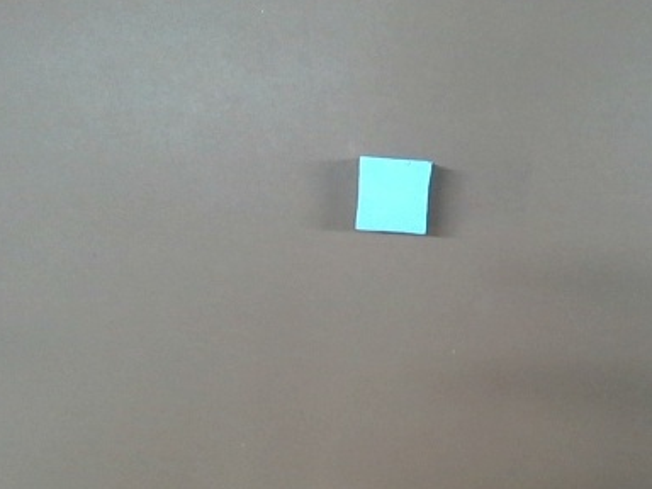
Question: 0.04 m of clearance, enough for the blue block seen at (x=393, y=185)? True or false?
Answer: false

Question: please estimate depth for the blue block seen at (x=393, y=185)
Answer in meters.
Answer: 0.535

